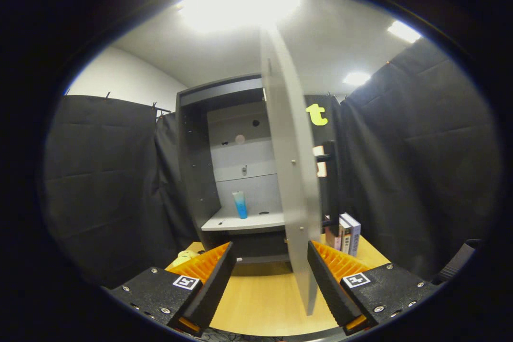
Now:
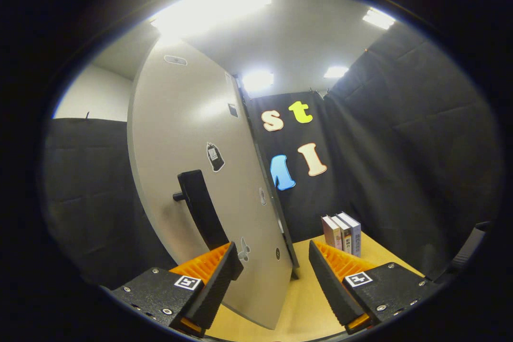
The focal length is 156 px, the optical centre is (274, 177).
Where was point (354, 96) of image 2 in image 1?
[371, 106]
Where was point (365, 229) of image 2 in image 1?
[364, 233]
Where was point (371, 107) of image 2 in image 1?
[385, 119]
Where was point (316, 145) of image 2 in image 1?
[328, 148]
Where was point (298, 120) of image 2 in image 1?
[313, 122]
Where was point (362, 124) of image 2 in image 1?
[374, 133]
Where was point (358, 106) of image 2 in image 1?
[373, 115]
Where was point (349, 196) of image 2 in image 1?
[353, 200]
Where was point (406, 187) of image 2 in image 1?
[407, 197]
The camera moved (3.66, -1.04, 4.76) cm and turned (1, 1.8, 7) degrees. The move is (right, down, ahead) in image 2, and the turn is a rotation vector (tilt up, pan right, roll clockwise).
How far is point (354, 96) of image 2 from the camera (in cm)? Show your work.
Same point in image 1: (371, 106)
Lens distortion: too large to triangulate
Estimated depth ~ 82.4 cm
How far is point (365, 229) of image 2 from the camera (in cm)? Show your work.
Same point in image 1: (364, 233)
Lens distortion: too large to triangulate
Estimated depth ~ 97.4 cm
